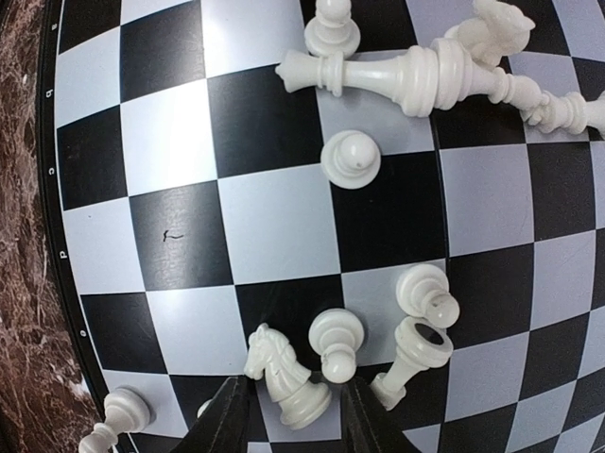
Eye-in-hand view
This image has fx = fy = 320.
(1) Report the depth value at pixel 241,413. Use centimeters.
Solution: Looks like 8.8 centimeters.
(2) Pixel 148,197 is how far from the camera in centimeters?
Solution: It's about 9.4 centimeters away.
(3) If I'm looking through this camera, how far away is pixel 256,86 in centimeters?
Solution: It's roughly 8.7 centimeters from the lens.
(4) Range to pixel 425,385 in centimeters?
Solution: Approximately 9.3 centimeters.
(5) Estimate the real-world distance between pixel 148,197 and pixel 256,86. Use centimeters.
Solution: About 4.7 centimeters apart.
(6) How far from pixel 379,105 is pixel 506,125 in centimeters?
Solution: Around 4.1 centimeters, point to point.
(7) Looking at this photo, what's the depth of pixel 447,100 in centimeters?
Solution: Roughly 7.0 centimeters from the viewpoint.
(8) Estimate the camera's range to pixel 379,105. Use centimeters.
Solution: 8.5 centimeters from the camera.
